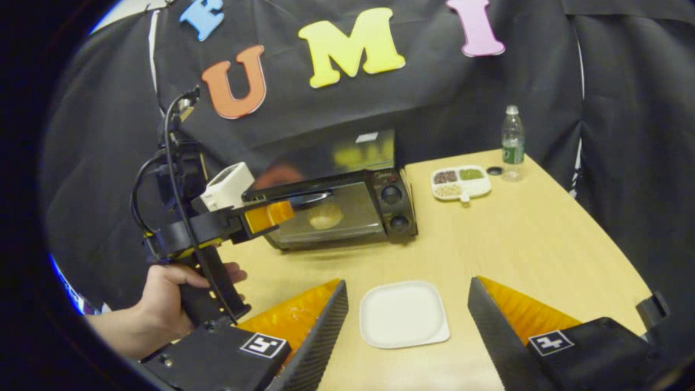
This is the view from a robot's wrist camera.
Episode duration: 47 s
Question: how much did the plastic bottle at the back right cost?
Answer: The photo doesn't show what the bottle cost, so I can't tell.

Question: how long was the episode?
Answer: 47 seconds

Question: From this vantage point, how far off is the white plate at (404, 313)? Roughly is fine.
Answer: 0.35 m

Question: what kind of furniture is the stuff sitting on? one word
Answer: Table

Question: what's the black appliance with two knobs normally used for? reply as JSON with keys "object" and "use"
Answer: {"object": "toaster oven", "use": "heating or toasting food"}

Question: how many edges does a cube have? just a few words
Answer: 12 edges

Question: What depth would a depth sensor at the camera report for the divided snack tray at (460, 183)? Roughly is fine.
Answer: 0.59 m

